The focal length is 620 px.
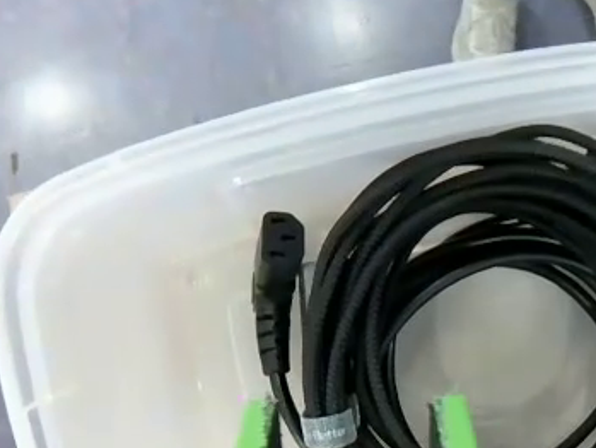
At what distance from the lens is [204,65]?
118.0cm

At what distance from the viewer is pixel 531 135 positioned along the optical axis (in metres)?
0.195

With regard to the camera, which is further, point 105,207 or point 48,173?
point 48,173

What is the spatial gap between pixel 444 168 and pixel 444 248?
0.141 ft

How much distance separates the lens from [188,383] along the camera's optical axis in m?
0.270

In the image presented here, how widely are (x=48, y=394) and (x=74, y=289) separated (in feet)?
0.118

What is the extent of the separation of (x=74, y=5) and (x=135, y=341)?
1.181m

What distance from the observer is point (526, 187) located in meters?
0.200

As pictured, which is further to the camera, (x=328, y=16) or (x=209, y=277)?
(x=328, y=16)

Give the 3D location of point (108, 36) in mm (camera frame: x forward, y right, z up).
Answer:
(1210, -396, 390)

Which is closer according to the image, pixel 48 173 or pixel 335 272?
pixel 335 272

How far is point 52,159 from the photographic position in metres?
1.219

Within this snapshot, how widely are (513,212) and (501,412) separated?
0.098 m

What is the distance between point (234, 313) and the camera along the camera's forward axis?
0.888 ft

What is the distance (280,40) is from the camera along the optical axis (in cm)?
116.2

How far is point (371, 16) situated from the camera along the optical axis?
1.140m

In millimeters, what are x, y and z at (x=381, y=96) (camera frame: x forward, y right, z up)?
(158, 21, 33)

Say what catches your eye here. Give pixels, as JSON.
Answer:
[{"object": "clear plastic bin", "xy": [157, 170]}]
